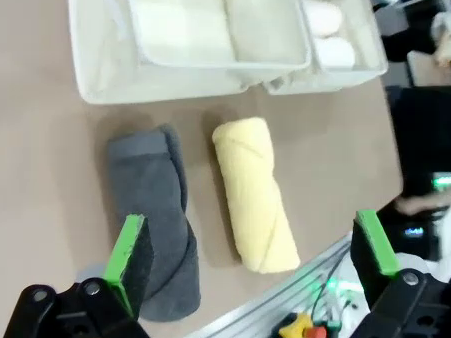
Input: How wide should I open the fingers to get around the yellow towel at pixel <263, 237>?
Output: 71 mm
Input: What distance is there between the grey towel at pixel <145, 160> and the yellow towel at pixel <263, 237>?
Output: 204 mm
